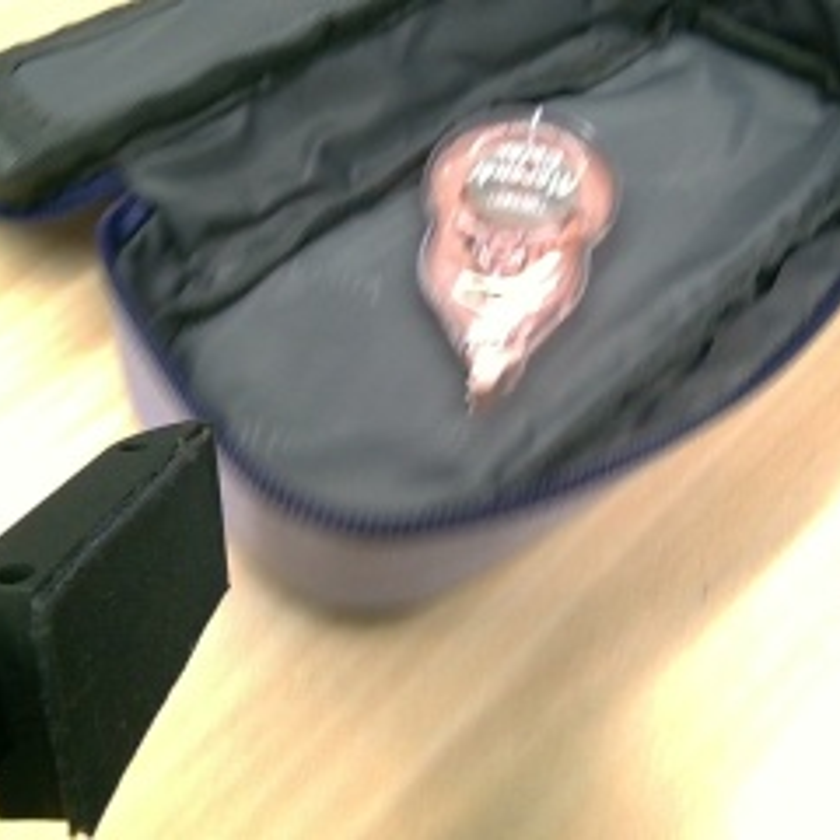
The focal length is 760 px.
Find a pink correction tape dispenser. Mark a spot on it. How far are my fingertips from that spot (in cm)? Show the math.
Where the fingertips would meet: at (537, 470), depth: about 11.4 cm
Pink correction tape dispenser: at (519, 183), depth: about 19.5 cm
Forward = object depth - fingertip depth = 19.5 - 11.4 = 8.1 cm
Right of the fingertips: about 0.2 cm
Down from the fingertips: about -6.8 cm
Straight-line distance = sqrt(forward^2 + right^2 + down^2) = sqrt(8.1^2 + 0.2^2 + (-6.8)^2) = 10.6 cm
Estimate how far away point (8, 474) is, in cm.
17.4
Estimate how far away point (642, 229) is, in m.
0.20
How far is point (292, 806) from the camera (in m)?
0.14
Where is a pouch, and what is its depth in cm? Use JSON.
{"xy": [246, 117], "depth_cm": 19.1}
